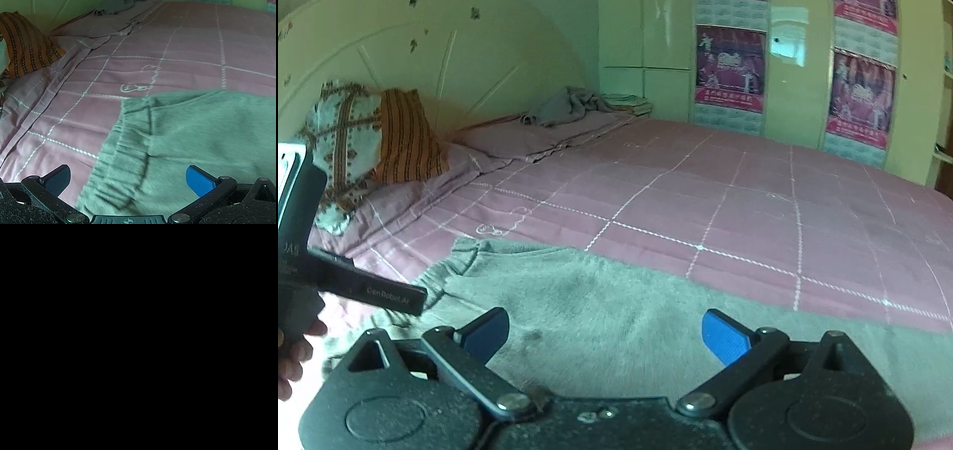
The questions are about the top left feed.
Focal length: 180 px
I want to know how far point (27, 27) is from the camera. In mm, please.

Looks like 461 mm.

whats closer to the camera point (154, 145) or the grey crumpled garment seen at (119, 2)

Point (154, 145) is nearer the lens.

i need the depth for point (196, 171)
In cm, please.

About 12.1 cm.

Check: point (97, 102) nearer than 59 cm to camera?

yep

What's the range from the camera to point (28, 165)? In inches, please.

Close to 10.5 in.

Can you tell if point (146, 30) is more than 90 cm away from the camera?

nope

